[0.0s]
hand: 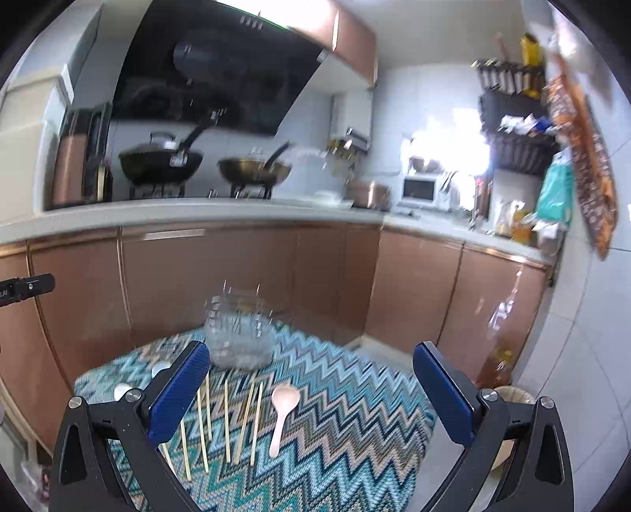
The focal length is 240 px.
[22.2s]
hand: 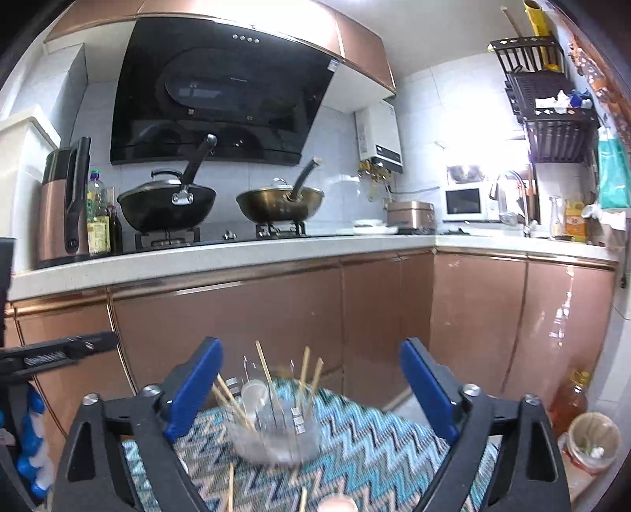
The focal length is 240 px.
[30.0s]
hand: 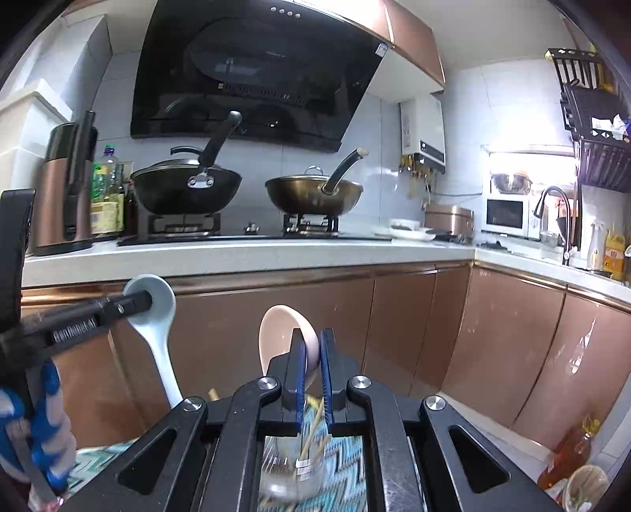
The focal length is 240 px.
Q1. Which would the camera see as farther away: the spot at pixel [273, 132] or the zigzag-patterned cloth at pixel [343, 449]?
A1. The spot at pixel [273, 132].

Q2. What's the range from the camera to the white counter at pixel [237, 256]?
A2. 0.388 m.

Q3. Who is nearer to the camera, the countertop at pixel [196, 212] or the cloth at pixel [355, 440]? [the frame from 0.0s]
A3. The cloth.

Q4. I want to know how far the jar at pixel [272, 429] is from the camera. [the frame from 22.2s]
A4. 0.283 m.

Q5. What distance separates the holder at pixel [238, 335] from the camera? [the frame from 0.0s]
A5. 0.455 m.

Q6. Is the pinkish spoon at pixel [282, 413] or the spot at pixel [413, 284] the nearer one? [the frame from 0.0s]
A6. The pinkish spoon at pixel [282, 413].

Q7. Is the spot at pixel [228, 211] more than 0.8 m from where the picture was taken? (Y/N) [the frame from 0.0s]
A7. N.

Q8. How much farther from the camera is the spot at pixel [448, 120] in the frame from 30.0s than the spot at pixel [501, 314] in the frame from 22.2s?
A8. 0.514 m.

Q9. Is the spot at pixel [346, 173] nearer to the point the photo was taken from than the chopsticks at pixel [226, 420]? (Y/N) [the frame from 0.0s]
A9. N.

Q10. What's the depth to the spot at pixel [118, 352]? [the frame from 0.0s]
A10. 0.459 m.

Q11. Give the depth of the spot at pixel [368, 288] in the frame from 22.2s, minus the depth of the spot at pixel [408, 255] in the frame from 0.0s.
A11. -0.421 m.

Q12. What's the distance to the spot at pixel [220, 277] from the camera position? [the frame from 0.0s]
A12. 0.652 m.

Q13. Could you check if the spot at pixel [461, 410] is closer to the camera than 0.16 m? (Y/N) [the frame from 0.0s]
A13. Y.

